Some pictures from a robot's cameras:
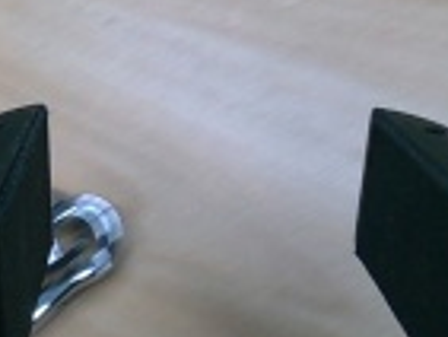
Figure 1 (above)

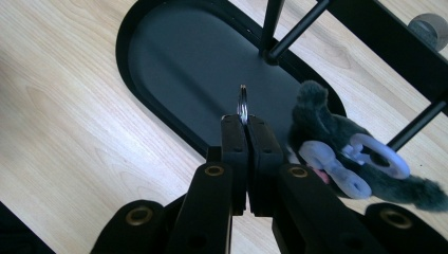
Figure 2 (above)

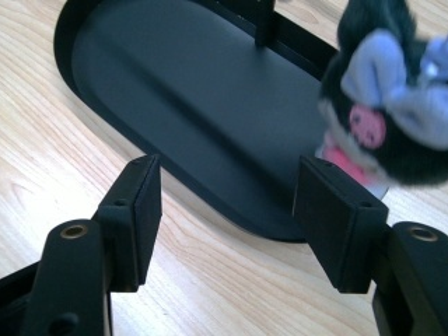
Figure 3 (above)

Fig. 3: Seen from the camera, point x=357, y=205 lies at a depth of 7.5 cm.
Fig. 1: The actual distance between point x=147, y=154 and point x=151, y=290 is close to 3.2 cm.
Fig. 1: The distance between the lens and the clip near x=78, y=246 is 14.8 cm.
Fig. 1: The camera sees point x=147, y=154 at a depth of 15.9 cm.
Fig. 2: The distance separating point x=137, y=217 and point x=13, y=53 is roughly 38.6 cm.
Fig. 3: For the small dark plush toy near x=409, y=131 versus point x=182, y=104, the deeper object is point x=182, y=104.
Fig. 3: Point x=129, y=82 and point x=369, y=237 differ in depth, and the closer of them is point x=369, y=237.
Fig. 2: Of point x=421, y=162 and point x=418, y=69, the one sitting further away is point x=421, y=162.
